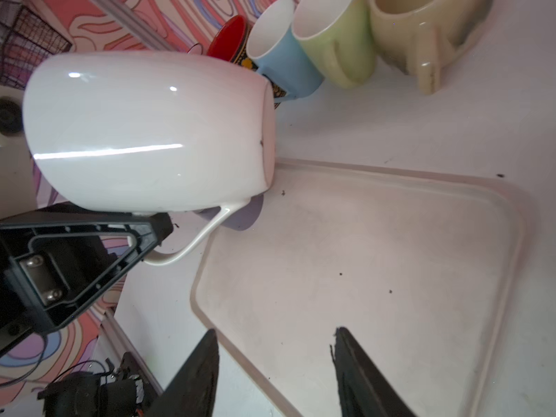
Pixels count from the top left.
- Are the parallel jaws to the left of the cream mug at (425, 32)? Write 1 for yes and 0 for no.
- 1
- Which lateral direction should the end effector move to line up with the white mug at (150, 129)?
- left
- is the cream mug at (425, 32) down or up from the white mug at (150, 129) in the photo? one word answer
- up
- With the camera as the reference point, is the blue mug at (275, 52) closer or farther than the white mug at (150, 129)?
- farther
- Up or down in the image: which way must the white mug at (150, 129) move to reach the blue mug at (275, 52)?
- up
